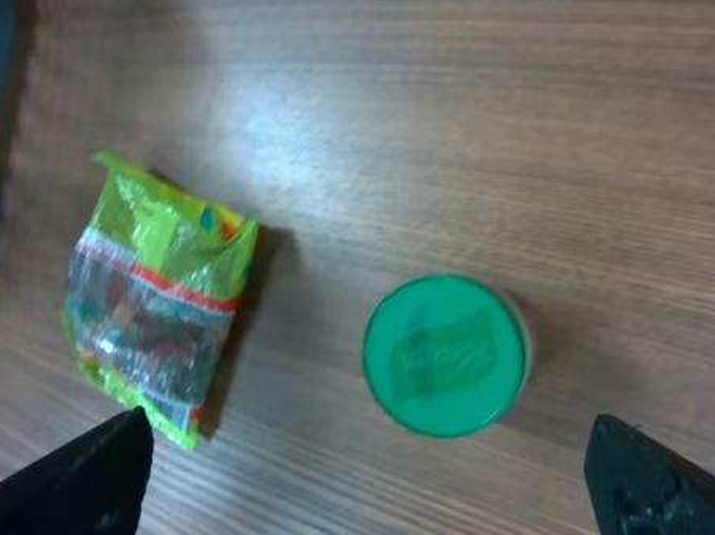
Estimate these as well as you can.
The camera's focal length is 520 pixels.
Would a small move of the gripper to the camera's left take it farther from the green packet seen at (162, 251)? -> no
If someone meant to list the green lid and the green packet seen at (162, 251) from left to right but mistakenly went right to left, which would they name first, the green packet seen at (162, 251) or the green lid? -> the green lid
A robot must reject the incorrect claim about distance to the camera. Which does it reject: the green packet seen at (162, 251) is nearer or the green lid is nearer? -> the green packet is nearer
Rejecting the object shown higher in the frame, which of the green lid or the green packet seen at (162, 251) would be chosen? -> the green lid
